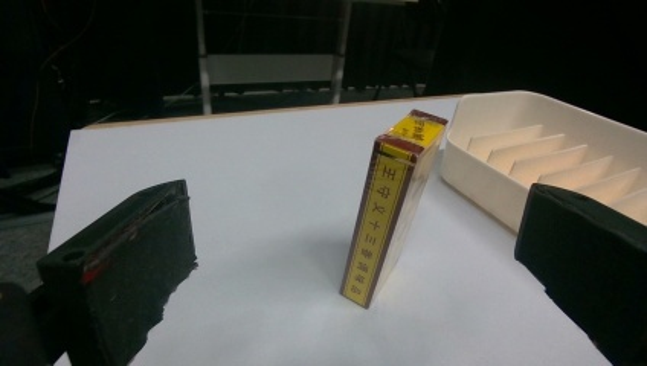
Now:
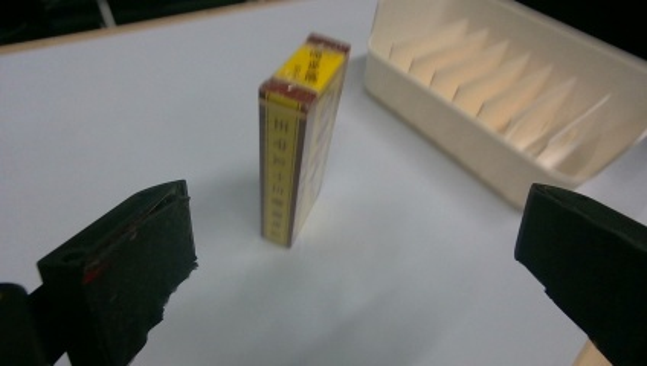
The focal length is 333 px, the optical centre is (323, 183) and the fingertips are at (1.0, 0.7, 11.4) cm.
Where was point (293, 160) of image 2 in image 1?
[393, 208]
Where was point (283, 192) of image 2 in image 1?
[375, 243]
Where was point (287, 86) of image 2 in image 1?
[399, 139]
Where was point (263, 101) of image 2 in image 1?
[376, 151]
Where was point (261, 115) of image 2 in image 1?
[372, 164]
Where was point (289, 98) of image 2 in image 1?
[400, 149]
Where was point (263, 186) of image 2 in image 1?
[355, 236]
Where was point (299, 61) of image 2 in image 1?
[406, 126]
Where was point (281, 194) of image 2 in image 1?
[373, 244]
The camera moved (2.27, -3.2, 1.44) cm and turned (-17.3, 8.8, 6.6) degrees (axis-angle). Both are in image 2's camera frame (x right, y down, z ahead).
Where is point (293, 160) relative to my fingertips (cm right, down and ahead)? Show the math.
Same point in image 1: (393, 208)
Lens distortion: small
With the camera's turn undone = (393, 208) rotated by (17.3, -8.8, -6.6) degrees = (338, 101)
Parallax in y = 101 - 160 = -59 px
Pixels from centre = 101 - 183 = -82 px
Depth = (focal length * move down - pixels from centre * move ahead) / parallax = (333 * (-3.2) - (-82) * 1.44) / (-59) = (-1065.6 - (-118.08)) / (-59) = -947.52 / (-59) = 16.1 cm
Right of the camera = (x - centre x) * depth / focal length = (293 - 323) * 16.1 / 333 = -1.5 cm
Down from the camera = (y - centre y) * depth / focal length = (160 - 183) * 16.1 / 333 = -1.1 cm
Offset = (right, down, depth) - fingertips = (-1.5, -1.1, 16.1) - (1.0, 0.7, 11.4) = (-2.5, -1.8, 4.7) cm
Would closing now pinch that exact spot? no
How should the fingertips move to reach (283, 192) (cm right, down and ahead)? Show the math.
Same point in image 1: (375, 243)
Lens distortion: small
With the camera's turn undone = (375, 243) rotated by (17.3, -8.8, -6.6) degrees = (324, 138)
Parallax in y = 138 - 192 = -54 px
Pixels from centre = 138 - 183 = -45 px
Depth = (focal length * move down - pixels from centre * move ahead) / parallax = (333 * (-3.2) - (-45) * 1.44) / (-54) = (-1065.6 - (-64.8)) / (-54) = -1000.8 / (-54) = 18.5 cm
Right of the camera = (x - centre x) * depth / focal length = (283 - 323) * 18.5 / 333 = -2.2 cm
Down from the camera = (y - centre y) * depth / focal length = (192 - 183) * 18.5 / 333 = 0.5 cm
Offset = (right, down, depth) - fingertips = (-2.2, 0.5, 18.5) - (1.0, 0.7, 11.4) = (-3.2, -0.2, 7.1) cm
Would closing now pinch that exact spot? no
